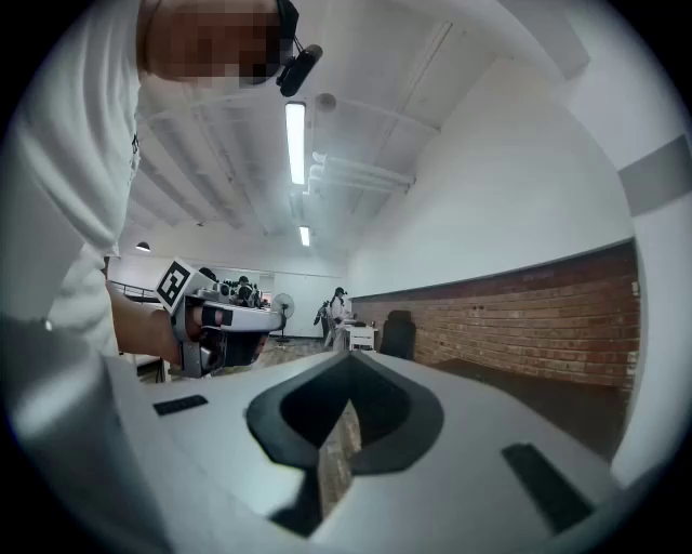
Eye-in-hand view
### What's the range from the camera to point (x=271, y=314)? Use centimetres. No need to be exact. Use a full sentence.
The z-distance from the camera to point (x=271, y=314) is 20 cm.

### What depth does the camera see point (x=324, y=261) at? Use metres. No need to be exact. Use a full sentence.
Point (x=324, y=261) has a depth from the camera of 5.72 m.

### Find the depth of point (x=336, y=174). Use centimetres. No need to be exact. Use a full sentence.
From where the picture was taken, point (x=336, y=174) is about 195 cm away.

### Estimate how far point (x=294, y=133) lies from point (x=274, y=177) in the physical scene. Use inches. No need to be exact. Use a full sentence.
Point (x=274, y=177) and point (x=294, y=133) are 70 in apart.

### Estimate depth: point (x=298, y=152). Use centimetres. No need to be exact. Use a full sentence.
The estimated depth of point (x=298, y=152) from the camera is 168 cm.

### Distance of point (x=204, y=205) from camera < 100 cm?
no

